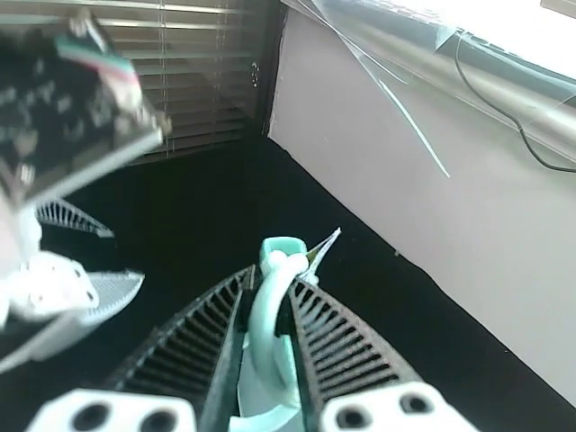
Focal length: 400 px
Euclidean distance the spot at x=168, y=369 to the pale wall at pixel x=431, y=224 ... 47.7 cm
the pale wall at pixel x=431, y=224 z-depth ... 52.3 cm
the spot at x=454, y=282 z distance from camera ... 52.2 cm
